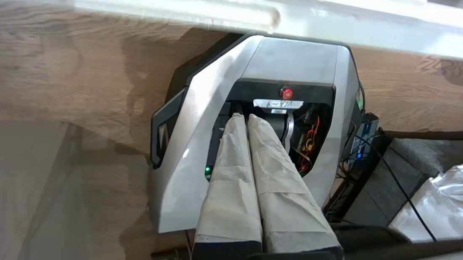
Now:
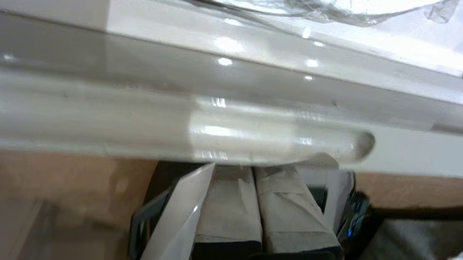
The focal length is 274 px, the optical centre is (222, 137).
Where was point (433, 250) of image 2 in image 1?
[440, 161]
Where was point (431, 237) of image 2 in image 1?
[439, 151]
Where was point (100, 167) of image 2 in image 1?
[117, 87]
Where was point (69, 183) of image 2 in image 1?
[90, 105]
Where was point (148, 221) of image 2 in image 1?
[167, 121]
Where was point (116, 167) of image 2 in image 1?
[131, 86]
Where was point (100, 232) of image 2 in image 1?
[122, 155]
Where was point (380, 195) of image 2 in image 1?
[389, 117]
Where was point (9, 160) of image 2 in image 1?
[34, 81]
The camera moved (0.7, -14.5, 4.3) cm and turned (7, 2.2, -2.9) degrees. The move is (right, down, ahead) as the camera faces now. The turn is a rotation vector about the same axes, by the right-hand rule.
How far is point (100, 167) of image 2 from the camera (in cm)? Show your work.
Same point in image 1: (117, 87)
Lens distortion: small
Corrected for the turn = (117, 87) rotated by (-7, -2.2, 2.9) degrees = (108, 115)
Shift in y = 115 - 167 = -52 px
Pixels from centre = 115 - 137 = -22 px
Depth = (focal length * move down - pixels from centre * move ahead) / shift = (274 * (-14.5) - (-22) * 4.3) / (-52) = (-3973 - (-94.6)) / (-52) = -3878.4 / (-52) = 74.6 cm
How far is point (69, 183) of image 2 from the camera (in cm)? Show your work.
Same point in image 1: (90, 105)
Lens distortion: small
Corrected for the turn = (90, 105) rotated by (-7, -2.2, 2.9) degrees = (79, 131)
Shift in y = 131 - 183 = -52 px
Pixels from centre = 131 - 137 = -6 px
Depth = (focal length * move down - pixels from centre * move ahead) / shift = (274 * (-14.5) - (-6) * 4.3) / (-52) = (-3973 - (-25.8)) / (-52) = -3947.2 / (-52) = 75.9 cm
